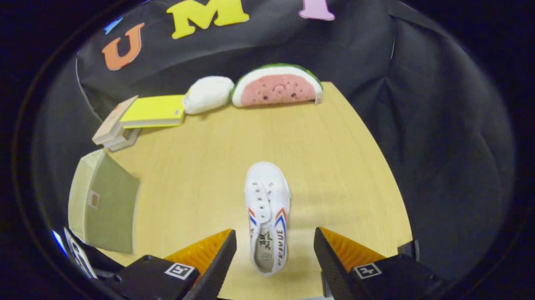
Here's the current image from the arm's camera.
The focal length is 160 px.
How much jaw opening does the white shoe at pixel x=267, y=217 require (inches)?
2.3 inches.
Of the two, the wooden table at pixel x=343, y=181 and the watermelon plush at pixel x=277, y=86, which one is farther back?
The watermelon plush.
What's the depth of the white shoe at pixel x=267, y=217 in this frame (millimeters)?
232 millimeters.
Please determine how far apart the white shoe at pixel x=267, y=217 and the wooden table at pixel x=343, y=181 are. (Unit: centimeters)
17.3 centimeters.
